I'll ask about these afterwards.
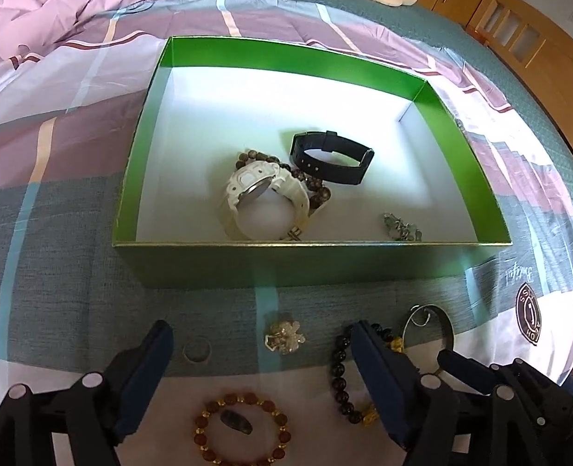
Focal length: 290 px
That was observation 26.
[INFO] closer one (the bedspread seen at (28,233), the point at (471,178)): bedspread seen at (28,233)
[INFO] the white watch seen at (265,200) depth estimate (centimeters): 22.3
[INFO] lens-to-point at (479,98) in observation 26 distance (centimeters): 45.5
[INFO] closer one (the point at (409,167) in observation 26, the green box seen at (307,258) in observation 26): green box seen at (307,258) in observation 26
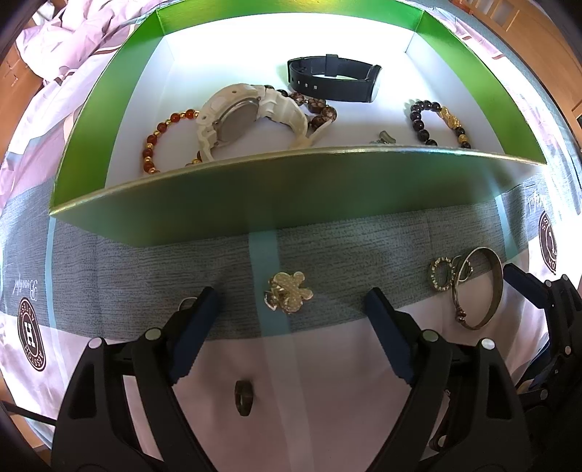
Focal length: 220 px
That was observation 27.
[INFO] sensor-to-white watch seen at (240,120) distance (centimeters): 11.8
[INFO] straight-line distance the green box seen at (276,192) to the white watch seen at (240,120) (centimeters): 7.2
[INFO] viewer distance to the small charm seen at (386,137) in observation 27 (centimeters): 13.9
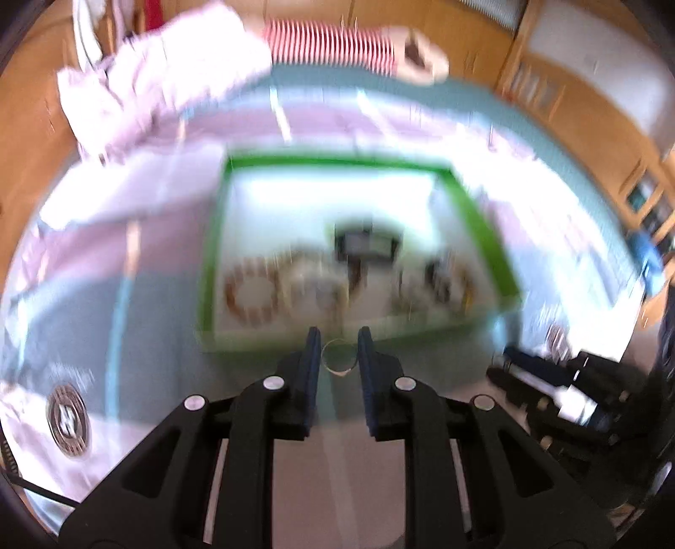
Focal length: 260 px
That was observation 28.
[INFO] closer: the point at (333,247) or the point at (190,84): point at (333,247)
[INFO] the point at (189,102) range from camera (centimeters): 40.1
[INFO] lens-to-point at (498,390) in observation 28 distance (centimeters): 21.4
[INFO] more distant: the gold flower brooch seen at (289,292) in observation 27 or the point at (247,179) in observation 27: gold flower brooch seen at (289,292) in observation 27
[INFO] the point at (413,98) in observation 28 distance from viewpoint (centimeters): 64.6
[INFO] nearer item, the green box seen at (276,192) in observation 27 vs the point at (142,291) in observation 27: green box seen at (276,192) in observation 27
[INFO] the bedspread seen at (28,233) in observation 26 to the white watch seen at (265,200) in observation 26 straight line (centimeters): 20.2
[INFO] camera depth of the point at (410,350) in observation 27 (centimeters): 6.5
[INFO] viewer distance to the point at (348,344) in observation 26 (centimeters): 18.7
